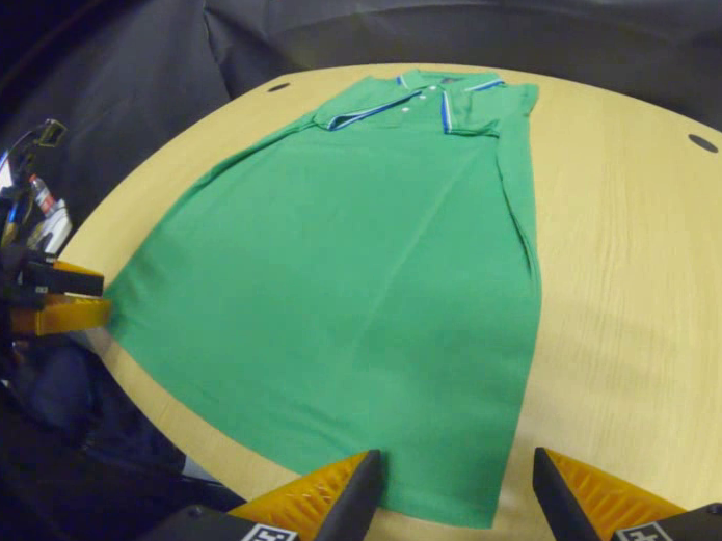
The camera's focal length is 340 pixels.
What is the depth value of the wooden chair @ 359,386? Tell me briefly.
I don't see a wooden chair.
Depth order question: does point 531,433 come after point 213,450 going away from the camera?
Nope.
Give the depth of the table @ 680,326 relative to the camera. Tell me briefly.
Its depth is about 13.4 cm.
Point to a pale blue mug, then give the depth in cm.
I can't tell, because I don't see any pale blue mug.
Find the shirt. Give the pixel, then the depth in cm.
369,274, 22.2 cm
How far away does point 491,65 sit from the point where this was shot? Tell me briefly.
52.7 cm from the camera.
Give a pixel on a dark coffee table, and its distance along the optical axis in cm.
I don't see any dark coffee table in this image.
